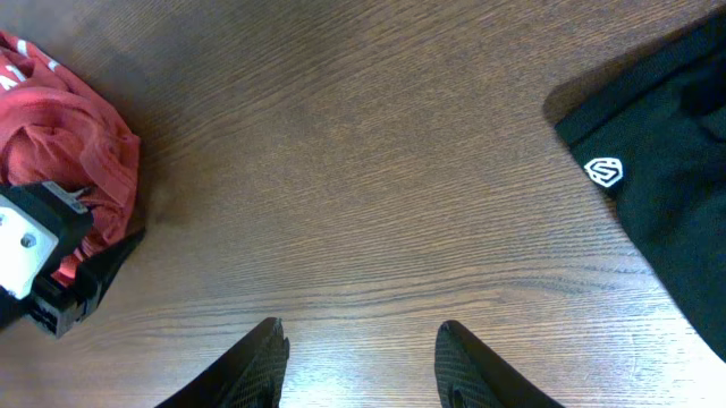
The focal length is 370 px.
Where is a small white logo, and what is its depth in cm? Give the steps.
Location: (604, 169)
Edge pixels: (591, 179), (619, 160)
Apparent size = √((619 - 591)² + (179 - 160)²) = 34 px
True size ≈ 1.6 cm
Depth = focal length · true size / apparent size = 370 · 1.6 / 34 = 17.4 cm
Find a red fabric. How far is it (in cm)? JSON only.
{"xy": [69, 143], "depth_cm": 30.3}
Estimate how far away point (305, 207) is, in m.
0.282
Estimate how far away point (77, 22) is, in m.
0.339
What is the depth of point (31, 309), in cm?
26.7
